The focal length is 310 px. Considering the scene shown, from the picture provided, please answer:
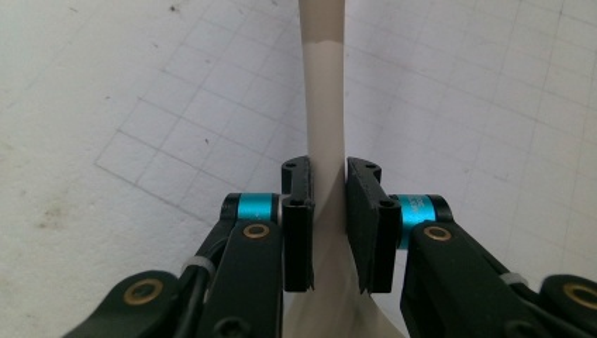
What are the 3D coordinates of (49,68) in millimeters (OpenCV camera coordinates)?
(-133, -54, 163)

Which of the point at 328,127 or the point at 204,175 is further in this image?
the point at 204,175

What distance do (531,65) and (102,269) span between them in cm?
24.1

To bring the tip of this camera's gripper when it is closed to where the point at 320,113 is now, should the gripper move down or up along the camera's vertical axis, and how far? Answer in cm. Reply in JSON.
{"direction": "up", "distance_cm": 2.5}

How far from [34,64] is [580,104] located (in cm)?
29.4

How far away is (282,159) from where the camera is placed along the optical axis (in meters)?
0.149

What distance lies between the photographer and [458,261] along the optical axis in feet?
0.198

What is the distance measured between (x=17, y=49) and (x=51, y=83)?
31mm

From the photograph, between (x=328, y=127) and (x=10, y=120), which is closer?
(x=328, y=127)

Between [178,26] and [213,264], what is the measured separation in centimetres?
15.6

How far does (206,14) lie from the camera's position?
17.6 cm

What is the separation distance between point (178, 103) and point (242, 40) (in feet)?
0.168

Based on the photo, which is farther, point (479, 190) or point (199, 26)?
point (199, 26)

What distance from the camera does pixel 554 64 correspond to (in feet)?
0.559

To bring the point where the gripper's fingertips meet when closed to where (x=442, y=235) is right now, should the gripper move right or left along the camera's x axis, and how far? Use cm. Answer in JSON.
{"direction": "right", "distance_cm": 2.3}

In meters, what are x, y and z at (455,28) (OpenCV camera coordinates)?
(0.091, -0.082, 0.177)

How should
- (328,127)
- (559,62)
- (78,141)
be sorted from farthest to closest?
(559,62) > (78,141) > (328,127)

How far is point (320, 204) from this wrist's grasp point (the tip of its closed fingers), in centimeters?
1.5

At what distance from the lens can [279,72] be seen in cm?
16.4

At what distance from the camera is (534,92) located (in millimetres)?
164

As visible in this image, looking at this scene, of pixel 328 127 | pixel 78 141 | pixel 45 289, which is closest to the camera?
pixel 328 127

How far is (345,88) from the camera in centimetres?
16.2

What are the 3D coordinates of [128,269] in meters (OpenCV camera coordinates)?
(-0.073, 0.043, 0.131)

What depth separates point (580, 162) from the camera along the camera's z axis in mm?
152

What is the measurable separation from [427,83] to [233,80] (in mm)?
104

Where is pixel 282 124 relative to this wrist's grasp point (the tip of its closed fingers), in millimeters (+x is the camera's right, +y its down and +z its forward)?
(-18, -30, 41)

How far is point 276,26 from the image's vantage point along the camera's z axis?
175 millimetres
